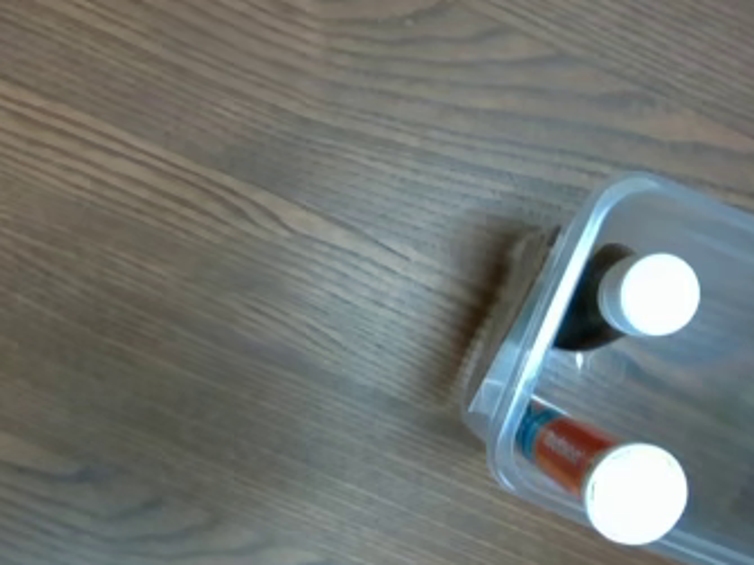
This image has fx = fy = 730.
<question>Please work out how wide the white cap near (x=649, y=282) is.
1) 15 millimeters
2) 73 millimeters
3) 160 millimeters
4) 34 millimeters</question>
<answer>4) 34 millimeters</answer>
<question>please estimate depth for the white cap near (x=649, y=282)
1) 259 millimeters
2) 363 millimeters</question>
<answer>1) 259 millimeters</answer>
